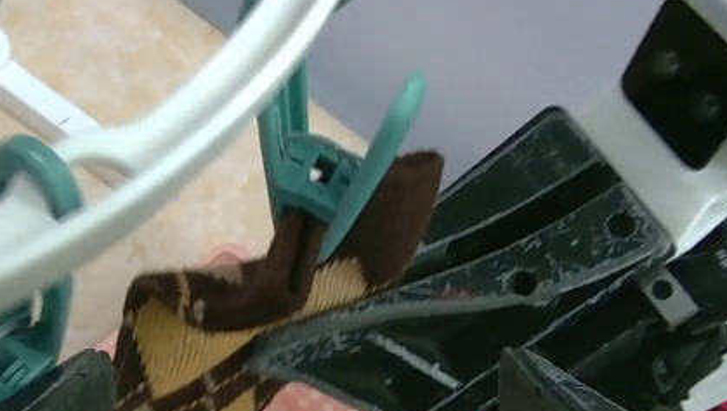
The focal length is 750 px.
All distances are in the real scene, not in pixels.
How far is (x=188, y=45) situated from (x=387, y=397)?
22.92 inches

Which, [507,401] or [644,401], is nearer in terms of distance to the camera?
[507,401]

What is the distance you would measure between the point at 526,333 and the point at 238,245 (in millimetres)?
436

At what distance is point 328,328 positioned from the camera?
0.193 meters

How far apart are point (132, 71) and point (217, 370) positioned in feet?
1.767

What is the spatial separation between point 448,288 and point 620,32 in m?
0.602

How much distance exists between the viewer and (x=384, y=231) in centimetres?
18.8

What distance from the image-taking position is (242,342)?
18.8cm

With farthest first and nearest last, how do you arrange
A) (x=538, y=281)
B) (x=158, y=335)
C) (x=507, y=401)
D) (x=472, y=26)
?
1. (x=472, y=26)
2. (x=538, y=281)
3. (x=158, y=335)
4. (x=507, y=401)

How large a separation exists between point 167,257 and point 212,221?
0.062m

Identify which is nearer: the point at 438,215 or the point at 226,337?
the point at 226,337

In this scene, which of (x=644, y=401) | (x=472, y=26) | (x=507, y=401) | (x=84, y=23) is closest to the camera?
(x=507, y=401)

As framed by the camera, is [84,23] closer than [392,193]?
No

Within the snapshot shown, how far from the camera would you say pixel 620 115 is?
24.8 centimetres

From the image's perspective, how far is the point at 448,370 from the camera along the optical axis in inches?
8.97

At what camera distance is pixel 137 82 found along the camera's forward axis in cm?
67.1

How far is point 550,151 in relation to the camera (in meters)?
0.234

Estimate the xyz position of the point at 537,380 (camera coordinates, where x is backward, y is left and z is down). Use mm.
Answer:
(-125, -29, 29)

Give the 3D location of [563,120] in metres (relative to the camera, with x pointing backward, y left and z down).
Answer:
(-0.236, -0.060, -0.025)

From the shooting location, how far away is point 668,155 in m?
0.240

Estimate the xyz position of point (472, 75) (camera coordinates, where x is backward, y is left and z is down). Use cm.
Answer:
(-81.2, -11.2, -13.4)

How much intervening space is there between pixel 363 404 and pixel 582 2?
0.602 m

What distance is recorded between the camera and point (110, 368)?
0.459 feet
